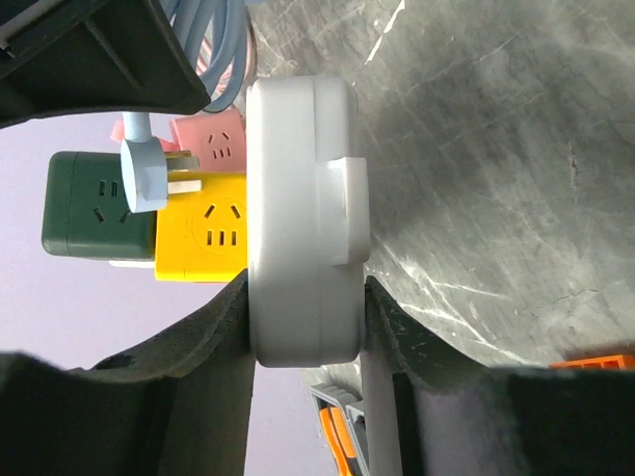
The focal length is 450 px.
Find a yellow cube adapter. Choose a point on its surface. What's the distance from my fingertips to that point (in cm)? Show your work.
Where the fingertips would meet: at (315, 283), depth ≈ 14.9 cm
Yellow cube adapter: at (201, 247), depth ≈ 23.4 cm
Ahead = object depth - fingertip depth = 23.4 - 14.9 = 8.5 cm
Right of the fingertips ≈ -6.3 cm
Down from the fingertips ≈ -0.8 cm
Total distance = √(ahead² + right² + down²) = √(8.5² + (-6.3)² + (-0.8)²) = 10.6 cm
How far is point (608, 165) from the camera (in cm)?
14.0
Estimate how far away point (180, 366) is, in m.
0.073
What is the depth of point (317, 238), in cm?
11.6
